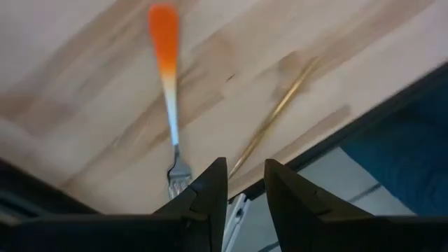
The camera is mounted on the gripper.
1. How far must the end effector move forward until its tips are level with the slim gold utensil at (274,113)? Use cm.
8.8 cm.
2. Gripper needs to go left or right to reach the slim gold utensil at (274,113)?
Right.
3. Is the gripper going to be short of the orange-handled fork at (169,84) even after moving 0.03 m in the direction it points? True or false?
True.
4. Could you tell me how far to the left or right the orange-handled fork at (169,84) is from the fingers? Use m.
0.050 m left.
